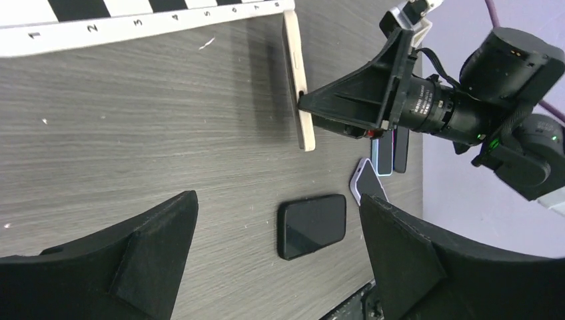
From the camera's viewpoint, the closer of pixel 297,34 and pixel 394,216 is pixel 394,216.
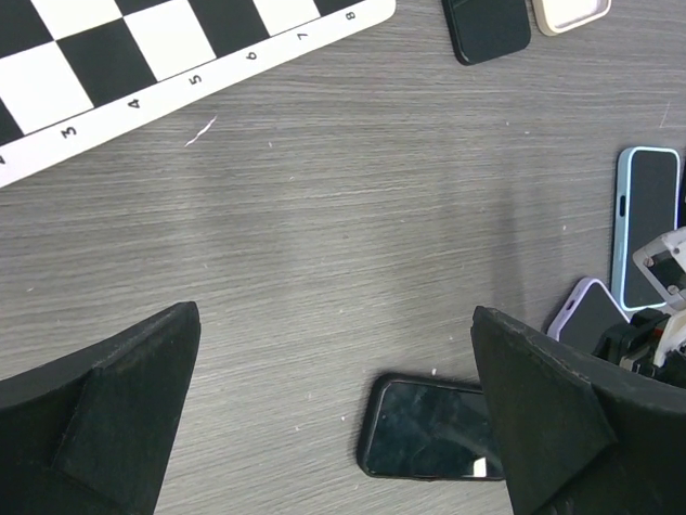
From the camera's viewpoint, the closer of pixel 564,127 and pixel 82,62 is pixel 82,62.
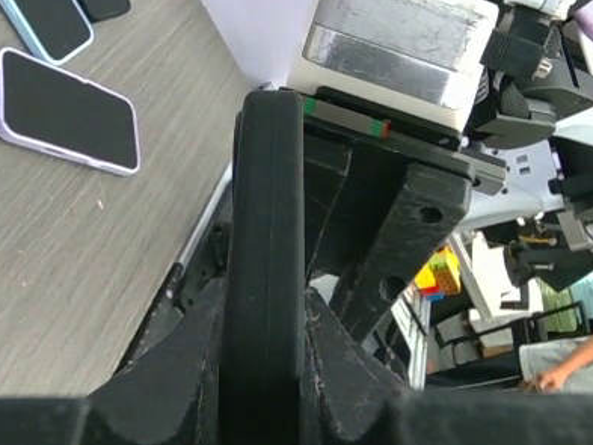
From the camera's viewpoint, the closer of pixel 129,27 and pixel 382,290 is pixel 382,290.
